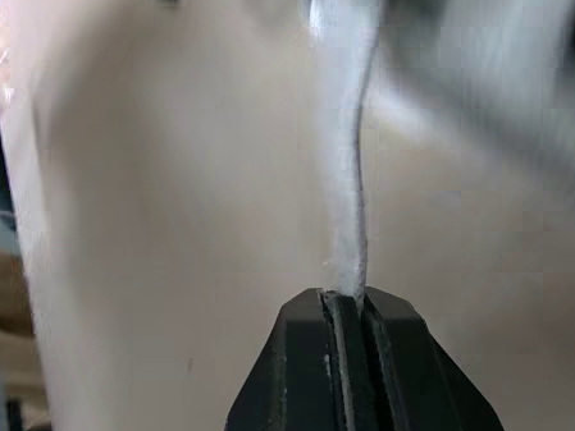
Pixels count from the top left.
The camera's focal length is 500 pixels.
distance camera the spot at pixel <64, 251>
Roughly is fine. The spot at pixel <64, 251> sits 25 cm from the camera.
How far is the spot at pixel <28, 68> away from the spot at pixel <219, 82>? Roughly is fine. Between the spot at pixel <28, 68> and the spot at pixel <219, 82>, the distance is 24 cm.
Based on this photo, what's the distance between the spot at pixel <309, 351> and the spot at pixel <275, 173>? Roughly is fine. The vector from the spot at pixel <309, 351> to the spot at pixel <275, 173> has a length of 10 cm.
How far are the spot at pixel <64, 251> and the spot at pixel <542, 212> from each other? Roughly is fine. The vector from the spot at pixel <64, 251> to the spot at pixel <542, 212> has a length of 22 cm.
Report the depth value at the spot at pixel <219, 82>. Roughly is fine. Seen from the camera, the spot at pixel <219, 82> lies at a depth of 21 cm.
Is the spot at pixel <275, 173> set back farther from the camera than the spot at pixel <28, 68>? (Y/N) N
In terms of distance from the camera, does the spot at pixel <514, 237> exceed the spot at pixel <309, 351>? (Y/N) Y
